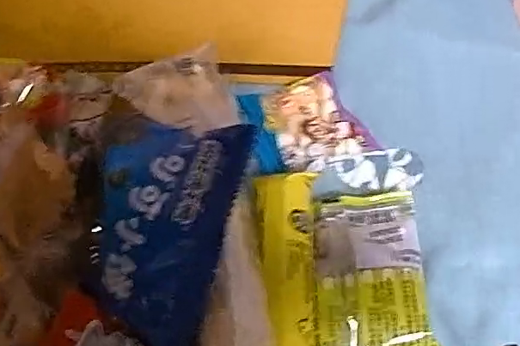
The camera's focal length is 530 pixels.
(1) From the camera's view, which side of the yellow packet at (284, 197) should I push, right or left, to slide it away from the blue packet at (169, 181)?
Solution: left
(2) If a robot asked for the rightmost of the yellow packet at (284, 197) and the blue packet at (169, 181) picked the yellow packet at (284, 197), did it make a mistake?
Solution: no
